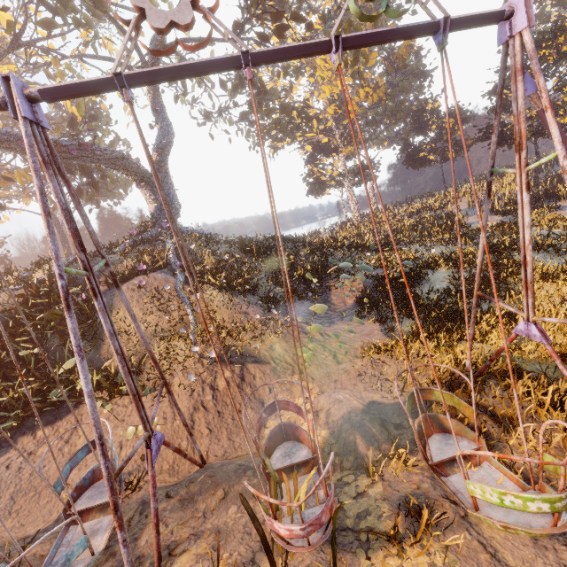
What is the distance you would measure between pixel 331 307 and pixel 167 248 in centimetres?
874

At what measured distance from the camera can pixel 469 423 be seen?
16.8 feet

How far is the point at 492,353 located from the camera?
22.4 ft

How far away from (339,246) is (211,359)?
14094mm

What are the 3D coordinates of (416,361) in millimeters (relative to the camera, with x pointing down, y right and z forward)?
(1978, 3402, 7234)

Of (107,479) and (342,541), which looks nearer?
(107,479)

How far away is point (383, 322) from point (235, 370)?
614 cm

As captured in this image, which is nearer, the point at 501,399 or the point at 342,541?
the point at 342,541

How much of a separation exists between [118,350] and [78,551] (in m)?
2.85

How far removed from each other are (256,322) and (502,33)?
29.1 feet

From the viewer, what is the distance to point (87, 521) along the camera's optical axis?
4.96m

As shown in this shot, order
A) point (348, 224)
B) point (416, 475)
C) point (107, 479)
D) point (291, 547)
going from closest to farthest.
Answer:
point (107, 479)
point (291, 547)
point (416, 475)
point (348, 224)

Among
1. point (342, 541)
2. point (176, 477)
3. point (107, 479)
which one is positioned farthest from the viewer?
point (176, 477)

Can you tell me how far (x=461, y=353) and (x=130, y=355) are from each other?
388 inches

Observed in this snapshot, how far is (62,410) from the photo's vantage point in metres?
8.53

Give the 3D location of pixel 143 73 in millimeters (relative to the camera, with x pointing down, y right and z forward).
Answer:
(-2315, -1535, 3119)

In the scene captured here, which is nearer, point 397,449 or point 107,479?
point 107,479

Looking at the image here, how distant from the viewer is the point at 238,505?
478 cm

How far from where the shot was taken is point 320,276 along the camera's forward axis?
14.9 meters

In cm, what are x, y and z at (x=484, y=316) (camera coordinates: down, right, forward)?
(107, 645, 912)

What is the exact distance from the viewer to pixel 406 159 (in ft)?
117

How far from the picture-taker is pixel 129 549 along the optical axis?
9.34 ft

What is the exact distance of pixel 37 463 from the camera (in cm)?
721
